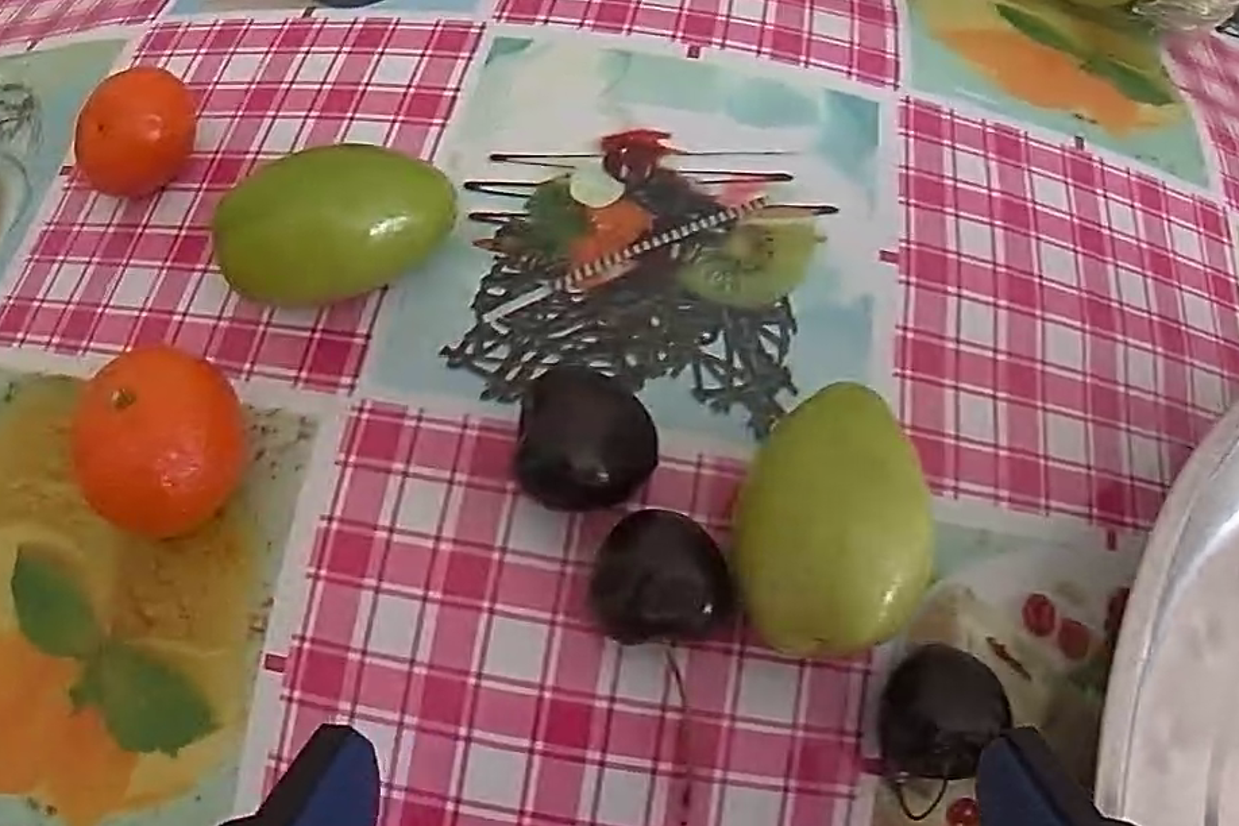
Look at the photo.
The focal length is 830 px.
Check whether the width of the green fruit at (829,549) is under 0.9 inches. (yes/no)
No.
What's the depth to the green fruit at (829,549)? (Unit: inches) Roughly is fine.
About 6 inches.
